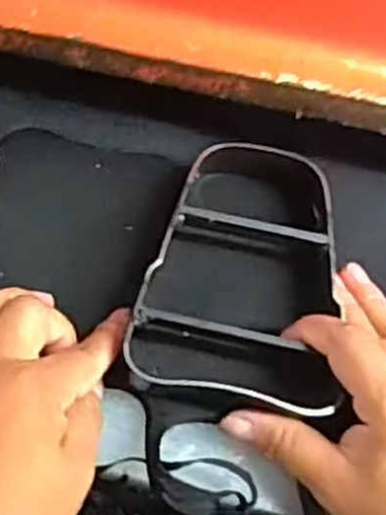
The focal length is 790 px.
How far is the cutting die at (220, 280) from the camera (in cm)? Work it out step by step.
Opposite edges: (236, 142), (236, 395)
True size ≈ 12.4 cm
Size in the image = 395 - 142 = 253 px
Distance = focal length · true size / size in the image = 790 · 12.4 / 253 = 38.7 cm
